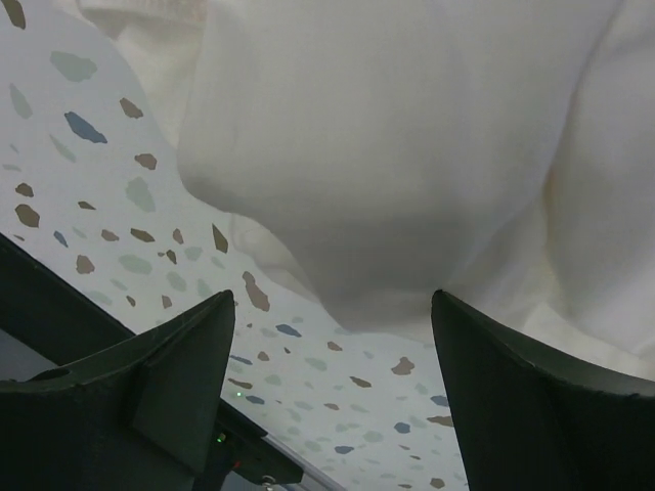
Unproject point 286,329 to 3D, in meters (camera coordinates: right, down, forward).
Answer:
(-0.030, 0.047, 0.245)

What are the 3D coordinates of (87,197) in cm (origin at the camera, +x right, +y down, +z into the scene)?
(-13.0, -2.8, 20.9)

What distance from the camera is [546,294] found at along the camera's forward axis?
15.7 cm

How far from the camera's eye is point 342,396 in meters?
0.281

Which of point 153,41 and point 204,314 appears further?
point 153,41

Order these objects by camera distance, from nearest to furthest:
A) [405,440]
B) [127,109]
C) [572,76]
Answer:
[572,76]
[127,109]
[405,440]

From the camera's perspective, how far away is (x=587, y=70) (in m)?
0.087

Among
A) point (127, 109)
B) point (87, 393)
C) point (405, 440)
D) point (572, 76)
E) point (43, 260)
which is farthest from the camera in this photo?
point (405, 440)

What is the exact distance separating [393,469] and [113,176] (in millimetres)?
309

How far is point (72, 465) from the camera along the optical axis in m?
0.061

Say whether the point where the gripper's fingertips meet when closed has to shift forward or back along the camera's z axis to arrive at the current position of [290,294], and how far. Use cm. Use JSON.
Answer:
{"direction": "forward", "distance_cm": 7.2}

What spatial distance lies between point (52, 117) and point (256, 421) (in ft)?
0.878

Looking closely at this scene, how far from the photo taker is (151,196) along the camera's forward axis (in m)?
0.198

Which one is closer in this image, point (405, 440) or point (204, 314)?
point (204, 314)

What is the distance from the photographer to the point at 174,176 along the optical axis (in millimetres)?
186

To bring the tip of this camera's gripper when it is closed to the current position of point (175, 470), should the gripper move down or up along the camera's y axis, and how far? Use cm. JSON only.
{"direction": "down", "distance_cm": 3.4}

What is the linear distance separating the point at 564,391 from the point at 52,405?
0.246 ft

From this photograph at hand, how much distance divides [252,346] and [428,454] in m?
0.164

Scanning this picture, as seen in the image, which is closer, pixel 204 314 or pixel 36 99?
pixel 204 314

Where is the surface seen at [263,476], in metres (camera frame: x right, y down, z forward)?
(-0.070, 0.216, 0.385)

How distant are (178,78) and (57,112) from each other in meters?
0.068

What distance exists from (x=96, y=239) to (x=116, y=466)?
0.193 m

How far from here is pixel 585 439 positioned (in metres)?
0.058

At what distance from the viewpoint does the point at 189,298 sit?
0.808 ft

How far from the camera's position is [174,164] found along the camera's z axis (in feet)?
0.595

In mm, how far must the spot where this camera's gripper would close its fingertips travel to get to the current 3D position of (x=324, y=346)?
105

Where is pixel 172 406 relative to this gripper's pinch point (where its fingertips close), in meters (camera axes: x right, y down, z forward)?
(-0.036, 0.018, -0.057)
